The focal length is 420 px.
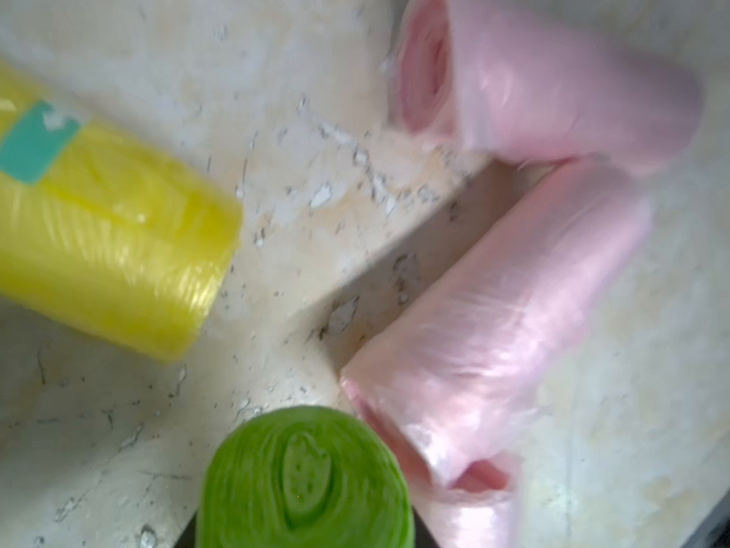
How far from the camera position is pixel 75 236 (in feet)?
0.293

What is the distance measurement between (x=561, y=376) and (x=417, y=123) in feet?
0.482

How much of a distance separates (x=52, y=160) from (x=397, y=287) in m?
0.132

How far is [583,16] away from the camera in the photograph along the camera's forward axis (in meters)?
0.248

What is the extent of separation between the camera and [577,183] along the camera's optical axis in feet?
0.604

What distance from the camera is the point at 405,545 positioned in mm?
70

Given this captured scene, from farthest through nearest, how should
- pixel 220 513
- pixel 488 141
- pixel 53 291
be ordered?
pixel 488 141, pixel 53 291, pixel 220 513

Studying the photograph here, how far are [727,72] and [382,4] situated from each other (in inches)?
10.35

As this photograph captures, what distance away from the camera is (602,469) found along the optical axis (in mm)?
246

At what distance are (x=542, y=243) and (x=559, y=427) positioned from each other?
11.2 cm

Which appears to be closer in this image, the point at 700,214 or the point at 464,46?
the point at 464,46

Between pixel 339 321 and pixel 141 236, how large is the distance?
3.57 inches

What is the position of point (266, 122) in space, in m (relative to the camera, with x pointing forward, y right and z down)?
(0.159, -0.039, -0.054)

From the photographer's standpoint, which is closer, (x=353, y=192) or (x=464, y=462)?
(x=464, y=462)

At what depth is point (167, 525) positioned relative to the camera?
13.6cm

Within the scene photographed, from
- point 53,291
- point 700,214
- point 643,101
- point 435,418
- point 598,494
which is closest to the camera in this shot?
point 53,291

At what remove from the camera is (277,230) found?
0.160m

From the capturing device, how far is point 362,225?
178 mm

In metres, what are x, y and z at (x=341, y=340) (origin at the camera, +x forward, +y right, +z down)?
(0.171, -0.011, 0.026)

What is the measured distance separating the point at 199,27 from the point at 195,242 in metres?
0.091

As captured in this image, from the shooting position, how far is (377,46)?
0.185 m

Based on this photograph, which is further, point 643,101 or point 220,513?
point 643,101

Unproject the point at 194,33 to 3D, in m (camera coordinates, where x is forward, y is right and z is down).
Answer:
(0.148, -0.063, -0.082)
